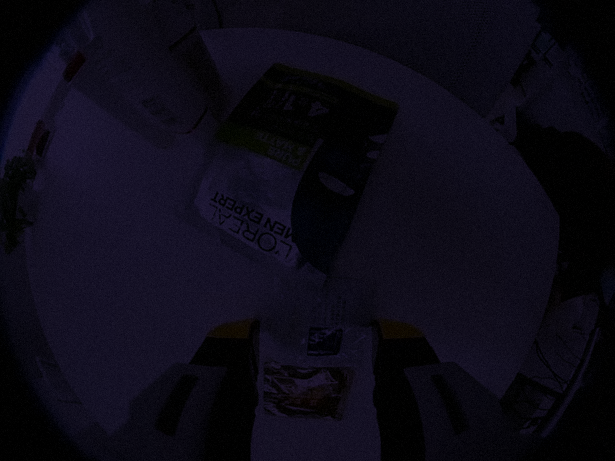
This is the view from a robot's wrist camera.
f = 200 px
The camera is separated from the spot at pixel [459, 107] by 5.4 in.
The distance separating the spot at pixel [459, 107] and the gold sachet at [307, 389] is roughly 11.4 in.
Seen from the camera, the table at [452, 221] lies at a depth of 5.0 in.
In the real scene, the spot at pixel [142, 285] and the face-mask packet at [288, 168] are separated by 6.1 in, point to point.
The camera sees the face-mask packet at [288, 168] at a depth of 5.0 in.
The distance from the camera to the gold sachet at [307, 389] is 4.5 in.
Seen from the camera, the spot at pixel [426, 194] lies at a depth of 5.0 in.
